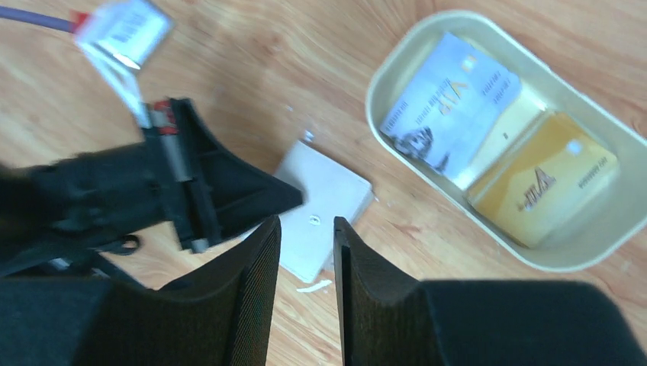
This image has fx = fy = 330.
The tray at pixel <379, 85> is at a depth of 22.8cm.
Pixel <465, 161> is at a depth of 24.8cm.
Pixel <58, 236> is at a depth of 18.3cm.
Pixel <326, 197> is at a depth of 27.5cm.
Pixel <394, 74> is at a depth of 23.8cm.
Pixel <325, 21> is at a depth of 26.7cm.
